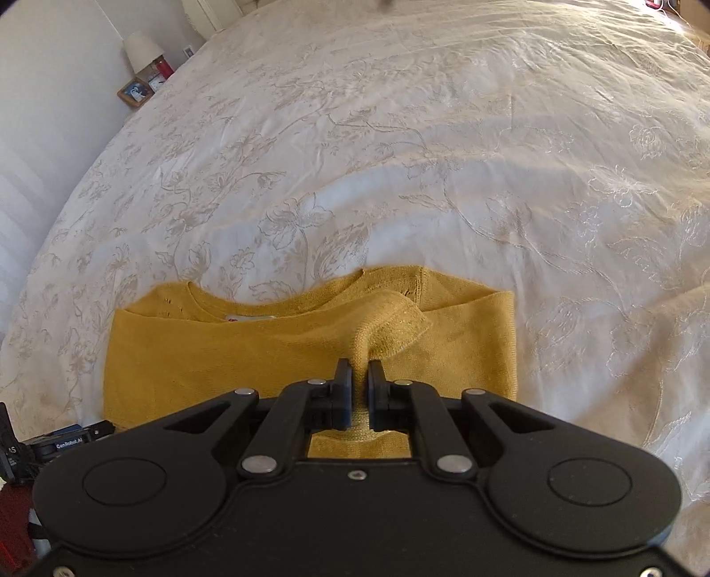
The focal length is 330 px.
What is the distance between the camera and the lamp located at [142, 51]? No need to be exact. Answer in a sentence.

The lamp located at [142, 51] is at a depth of 103 centimetres.

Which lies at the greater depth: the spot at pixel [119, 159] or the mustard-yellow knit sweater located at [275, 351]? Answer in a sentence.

In terms of distance to the camera, between the spot at pixel [119, 159] and the mustard-yellow knit sweater located at [275, 351] the larger belongs to the spot at pixel [119, 159].

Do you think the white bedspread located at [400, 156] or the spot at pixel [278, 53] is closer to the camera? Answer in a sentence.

In this photo, of the white bedspread located at [400, 156] and the spot at pixel [278, 53], the one closer to the camera is the white bedspread located at [400, 156].

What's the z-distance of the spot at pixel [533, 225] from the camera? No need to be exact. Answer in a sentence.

In this image, the depth of the spot at pixel [533, 225] is roughly 23 centimetres.

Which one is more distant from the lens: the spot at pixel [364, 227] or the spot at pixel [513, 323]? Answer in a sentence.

In this photo, of the spot at pixel [364, 227] and the spot at pixel [513, 323], the more distant one is the spot at pixel [364, 227].

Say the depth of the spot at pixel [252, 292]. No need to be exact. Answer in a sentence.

The spot at pixel [252, 292] has a depth from the camera of 29 centimetres.

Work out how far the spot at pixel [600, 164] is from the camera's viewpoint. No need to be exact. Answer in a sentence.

Looking through the camera, the spot at pixel [600, 164] is about 24 centimetres away.

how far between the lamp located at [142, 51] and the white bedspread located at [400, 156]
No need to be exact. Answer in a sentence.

The vector from the lamp located at [142, 51] to the white bedspread located at [400, 156] has a length of 172 centimetres.

